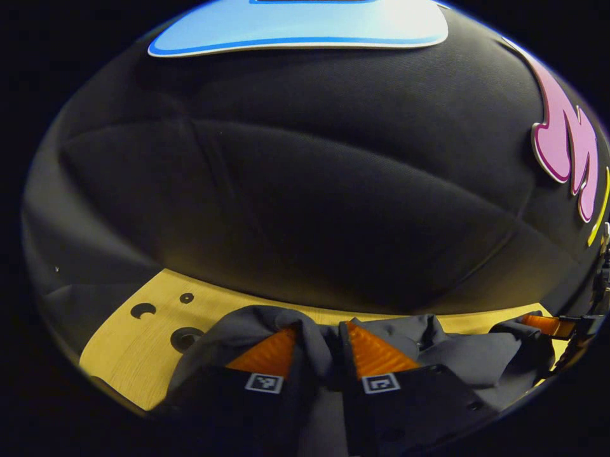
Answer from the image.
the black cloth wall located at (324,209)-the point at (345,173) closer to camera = point at (345,173)
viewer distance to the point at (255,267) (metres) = 0.22
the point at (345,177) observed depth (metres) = 0.13
